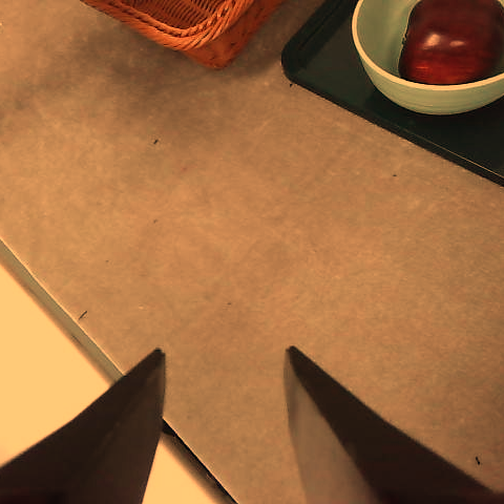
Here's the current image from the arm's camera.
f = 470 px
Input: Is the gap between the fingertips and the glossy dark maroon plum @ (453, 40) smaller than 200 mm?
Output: No
